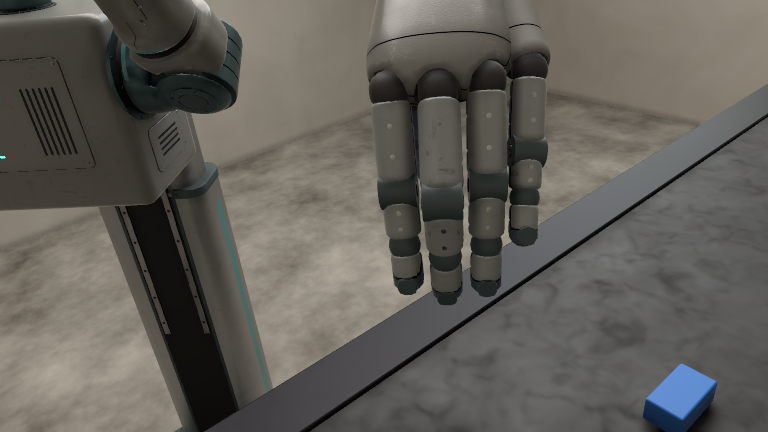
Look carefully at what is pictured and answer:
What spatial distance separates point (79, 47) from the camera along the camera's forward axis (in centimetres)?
66.4

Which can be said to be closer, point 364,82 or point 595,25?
point 595,25

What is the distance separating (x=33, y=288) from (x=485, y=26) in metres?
2.367

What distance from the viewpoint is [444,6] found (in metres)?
0.245

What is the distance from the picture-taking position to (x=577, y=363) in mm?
520

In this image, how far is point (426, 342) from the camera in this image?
554mm

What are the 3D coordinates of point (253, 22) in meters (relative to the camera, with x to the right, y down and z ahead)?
(-0.621, -0.921, 2.810)

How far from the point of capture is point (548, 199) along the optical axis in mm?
2382

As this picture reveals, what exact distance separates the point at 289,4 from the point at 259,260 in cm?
139.6

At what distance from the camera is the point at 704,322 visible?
21.65 inches

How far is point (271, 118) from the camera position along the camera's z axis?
3046 millimetres

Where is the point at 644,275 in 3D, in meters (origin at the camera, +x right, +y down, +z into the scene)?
(0.273, 0.062, 0.619)

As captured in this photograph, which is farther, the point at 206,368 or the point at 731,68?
the point at 731,68

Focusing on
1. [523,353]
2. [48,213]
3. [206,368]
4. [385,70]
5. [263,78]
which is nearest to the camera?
[385,70]

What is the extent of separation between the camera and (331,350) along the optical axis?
1733 mm

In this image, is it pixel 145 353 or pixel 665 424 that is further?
pixel 145 353

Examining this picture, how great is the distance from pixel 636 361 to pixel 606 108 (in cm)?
291.6

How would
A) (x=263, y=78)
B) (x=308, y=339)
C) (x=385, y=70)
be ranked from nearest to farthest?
(x=385, y=70) < (x=308, y=339) < (x=263, y=78)

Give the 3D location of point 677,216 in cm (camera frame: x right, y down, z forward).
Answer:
(35.4, 0.1, 71.1)

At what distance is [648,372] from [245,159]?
2726mm

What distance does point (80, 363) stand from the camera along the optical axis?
5.861ft

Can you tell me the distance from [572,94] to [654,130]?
0.609 meters

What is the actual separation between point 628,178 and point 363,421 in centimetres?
51.3
